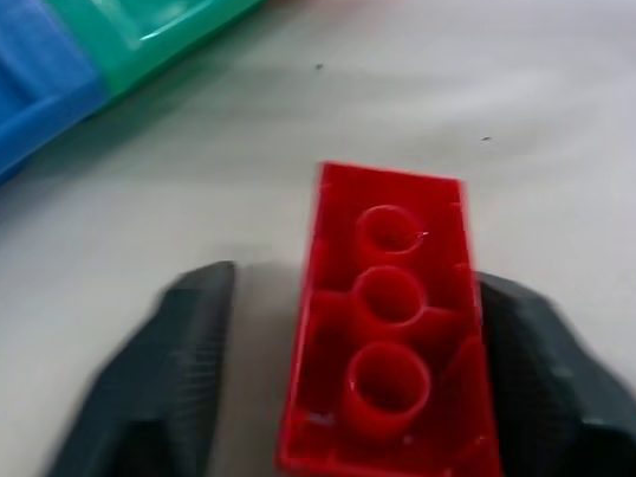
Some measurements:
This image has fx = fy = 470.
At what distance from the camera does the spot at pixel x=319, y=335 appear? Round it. 3 in
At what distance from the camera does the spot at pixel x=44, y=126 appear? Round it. 4 in
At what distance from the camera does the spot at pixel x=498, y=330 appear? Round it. 3 in
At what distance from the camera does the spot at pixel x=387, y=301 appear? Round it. 3 in
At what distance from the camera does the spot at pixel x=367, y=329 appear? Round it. 3 in
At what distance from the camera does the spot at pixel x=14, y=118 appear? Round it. 4 in
